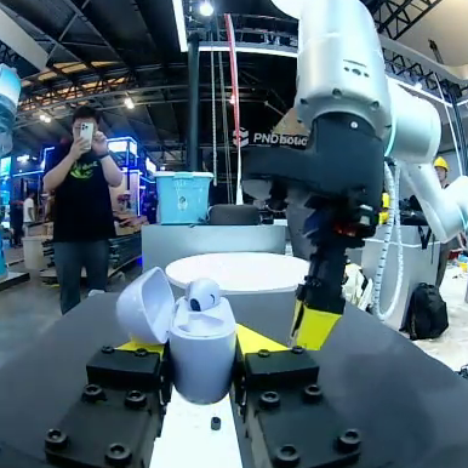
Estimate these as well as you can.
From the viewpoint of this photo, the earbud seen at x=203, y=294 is 4.0 inches away.
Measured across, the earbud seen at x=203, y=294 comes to 0.6 inches.
